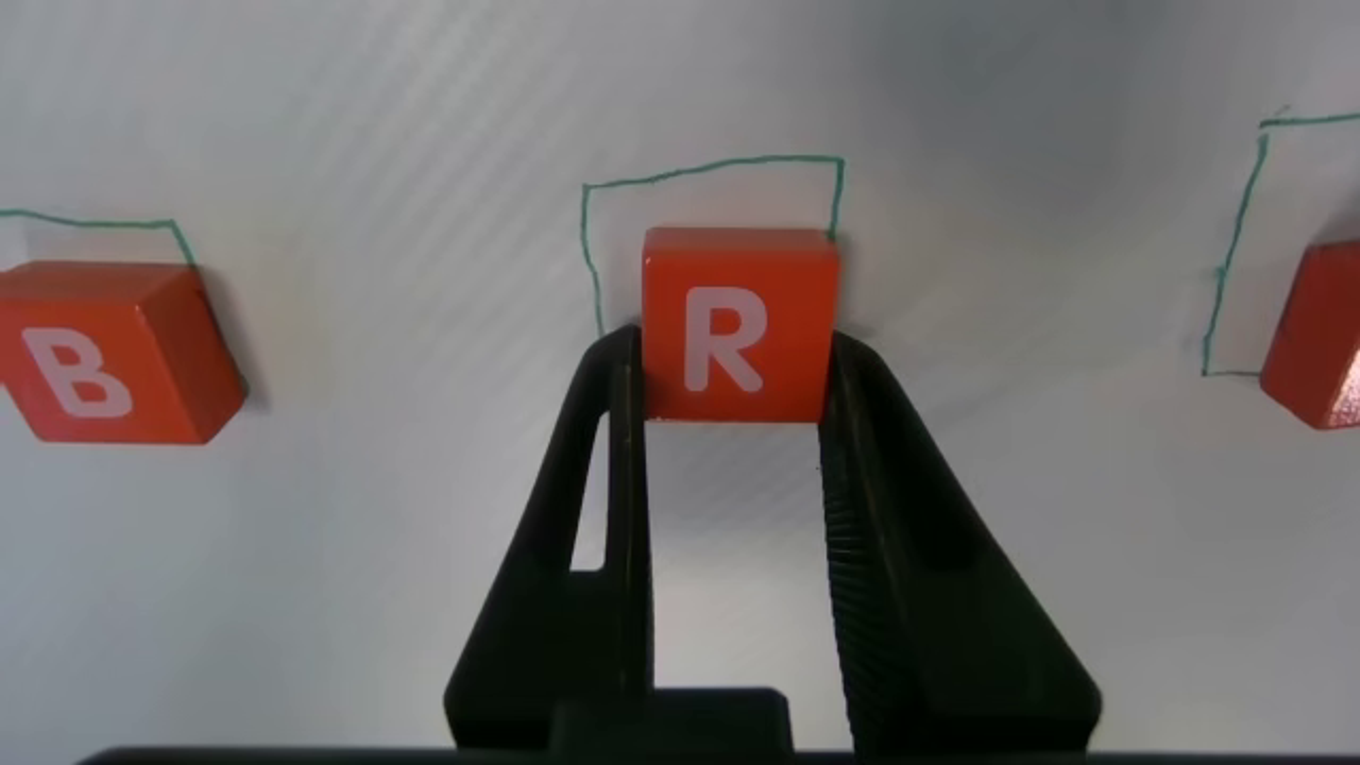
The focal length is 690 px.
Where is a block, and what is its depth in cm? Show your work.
Pixel: (120, 375)
Edges: (122, 264), (122, 440)
Size in pixels = 440 - 264 = 176 px
True size ≈ 3.1 cm
Distance = focal length · true size / size in pixels = 690 · 3.1 / 176 = 12.2 cm
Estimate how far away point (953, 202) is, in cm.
11.1
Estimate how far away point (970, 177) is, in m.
0.109
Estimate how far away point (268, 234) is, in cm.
11.6
